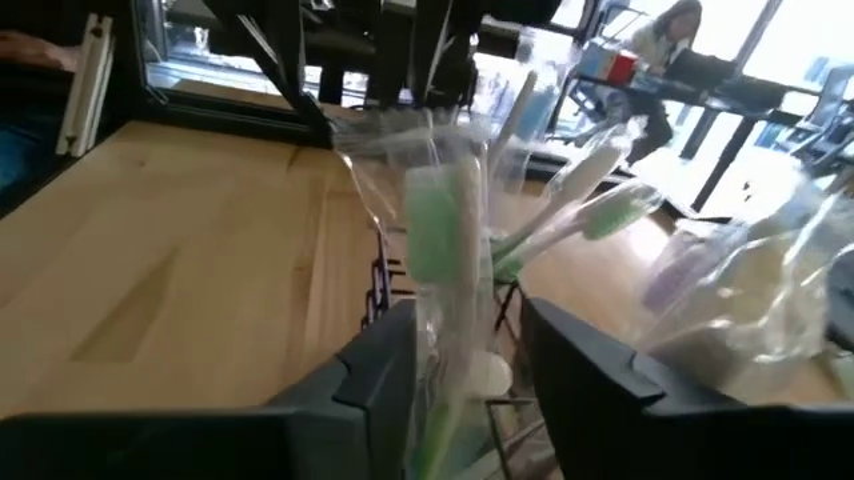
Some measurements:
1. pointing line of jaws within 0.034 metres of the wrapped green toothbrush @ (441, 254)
Yes
